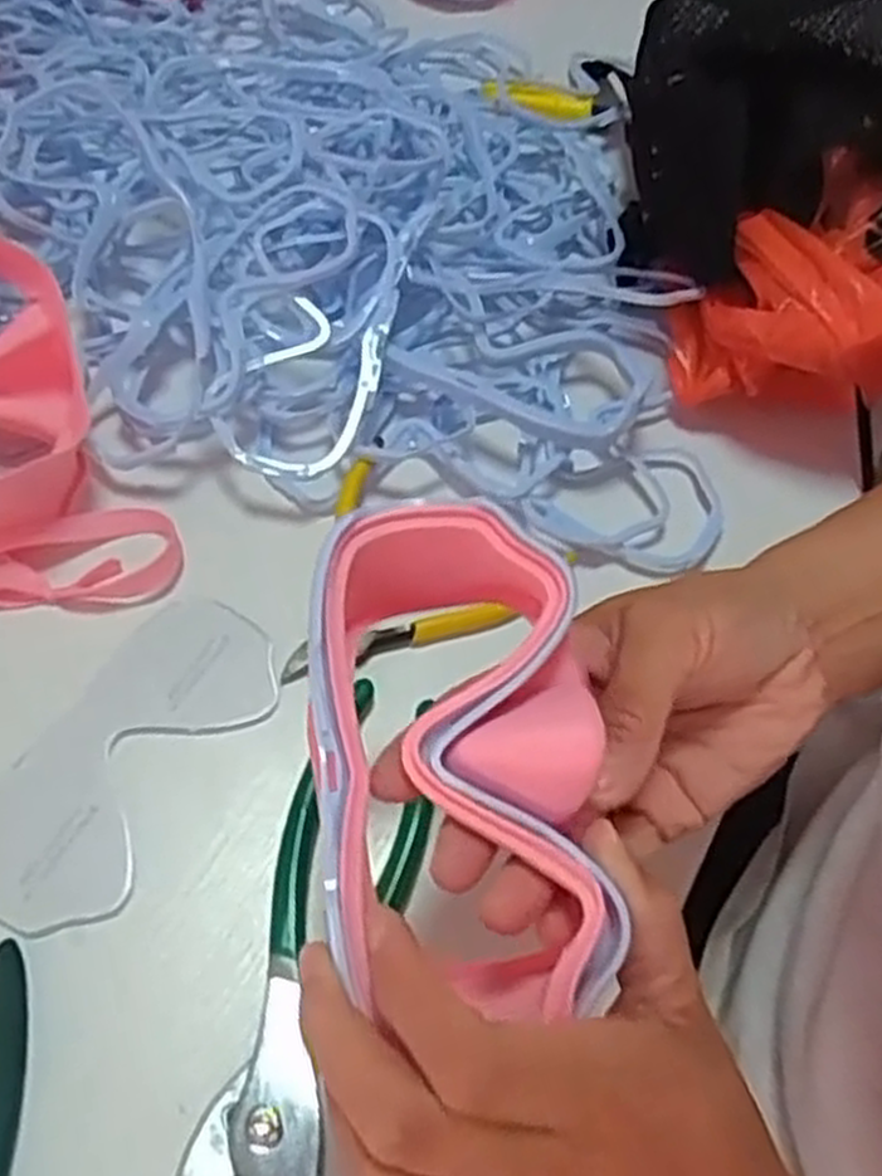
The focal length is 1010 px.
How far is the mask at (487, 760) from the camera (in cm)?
28.1
